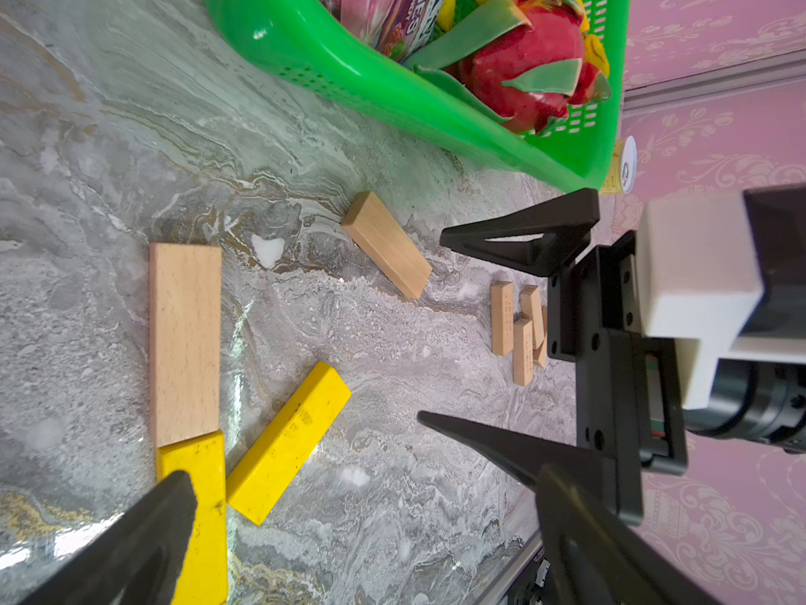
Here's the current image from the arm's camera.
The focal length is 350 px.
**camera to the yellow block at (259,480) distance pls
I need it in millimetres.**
203 millimetres

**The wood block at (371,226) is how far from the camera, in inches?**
9.6 inches

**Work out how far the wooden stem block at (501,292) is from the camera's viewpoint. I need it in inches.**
15.0 inches

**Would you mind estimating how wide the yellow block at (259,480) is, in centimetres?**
3.2 centimetres

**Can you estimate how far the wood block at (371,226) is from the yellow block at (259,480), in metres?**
0.162 metres

